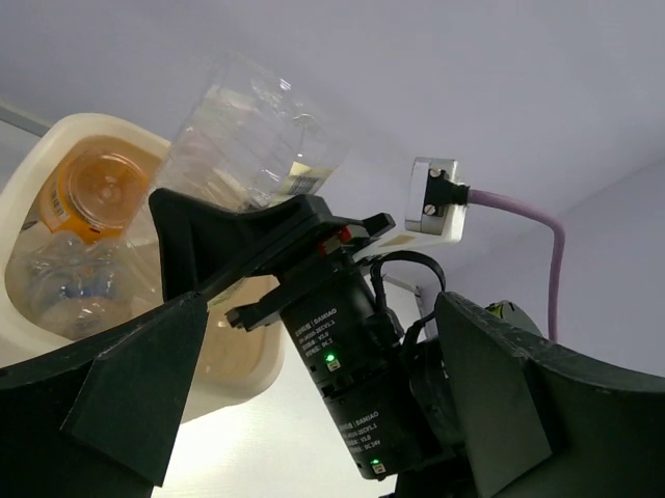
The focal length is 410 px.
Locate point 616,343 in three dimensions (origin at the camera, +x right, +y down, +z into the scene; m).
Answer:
(0.535, 0.170, 0.765)

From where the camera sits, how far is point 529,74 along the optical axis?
24.49 inches

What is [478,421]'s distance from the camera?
0.104 meters

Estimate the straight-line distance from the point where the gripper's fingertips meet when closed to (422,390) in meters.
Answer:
0.077

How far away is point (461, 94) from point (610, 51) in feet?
0.733

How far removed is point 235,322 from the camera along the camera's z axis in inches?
9.11

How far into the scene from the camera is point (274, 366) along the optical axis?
312 millimetres

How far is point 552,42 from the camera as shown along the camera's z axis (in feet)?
1.911

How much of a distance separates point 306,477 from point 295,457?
3.2cm

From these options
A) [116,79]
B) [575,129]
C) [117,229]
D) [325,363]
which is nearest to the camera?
[325,363]

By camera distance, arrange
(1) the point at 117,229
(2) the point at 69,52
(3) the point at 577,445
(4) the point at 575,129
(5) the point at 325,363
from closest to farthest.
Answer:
(3) the point at 577,445 < (5) the point at 325,363 < (1) the point at 117,229 < (2) the point at 69,52 < (4) the point at 575,129

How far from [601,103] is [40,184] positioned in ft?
2.612

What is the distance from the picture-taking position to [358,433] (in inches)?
8.40

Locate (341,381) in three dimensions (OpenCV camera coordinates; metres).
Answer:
(0.003, 0.067, 0.216)

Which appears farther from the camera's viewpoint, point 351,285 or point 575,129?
point 575,129

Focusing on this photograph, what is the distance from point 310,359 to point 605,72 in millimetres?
694

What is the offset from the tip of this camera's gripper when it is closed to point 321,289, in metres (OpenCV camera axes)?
(-0.002, 0.003, 0.070)

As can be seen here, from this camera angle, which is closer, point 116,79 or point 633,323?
point 116,79

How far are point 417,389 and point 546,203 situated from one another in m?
0.835

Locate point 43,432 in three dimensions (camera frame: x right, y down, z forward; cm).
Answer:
(-4.8, 2.9, 6.6)

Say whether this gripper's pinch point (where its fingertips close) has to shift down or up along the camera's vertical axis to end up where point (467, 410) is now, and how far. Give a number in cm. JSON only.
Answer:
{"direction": "down", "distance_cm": 2.8}

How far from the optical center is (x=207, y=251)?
21.7 centimetres

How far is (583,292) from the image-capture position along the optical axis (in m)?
0.836

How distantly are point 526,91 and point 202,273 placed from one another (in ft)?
2.078

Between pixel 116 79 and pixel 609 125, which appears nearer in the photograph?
pixel 116 79

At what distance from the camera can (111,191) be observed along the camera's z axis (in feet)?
1.042

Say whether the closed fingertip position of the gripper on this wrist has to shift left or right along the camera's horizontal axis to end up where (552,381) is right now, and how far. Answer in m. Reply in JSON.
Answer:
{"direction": "right", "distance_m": 0.044}
